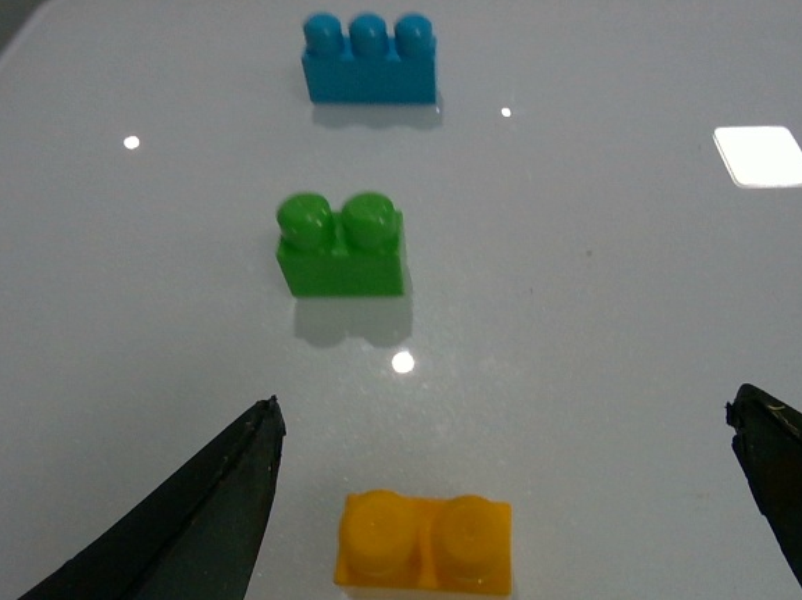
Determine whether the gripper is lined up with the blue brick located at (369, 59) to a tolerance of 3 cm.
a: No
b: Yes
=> a
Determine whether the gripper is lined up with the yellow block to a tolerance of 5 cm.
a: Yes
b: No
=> b
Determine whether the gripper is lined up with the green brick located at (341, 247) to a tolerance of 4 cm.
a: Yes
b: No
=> b
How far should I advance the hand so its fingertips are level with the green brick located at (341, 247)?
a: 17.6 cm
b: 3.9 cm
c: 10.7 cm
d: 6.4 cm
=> a
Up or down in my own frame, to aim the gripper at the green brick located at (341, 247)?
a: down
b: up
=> a
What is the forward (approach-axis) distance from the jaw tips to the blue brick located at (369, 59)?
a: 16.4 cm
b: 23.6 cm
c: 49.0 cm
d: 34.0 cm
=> d
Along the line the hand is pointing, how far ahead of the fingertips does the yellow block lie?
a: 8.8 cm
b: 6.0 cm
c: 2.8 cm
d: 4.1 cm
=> d
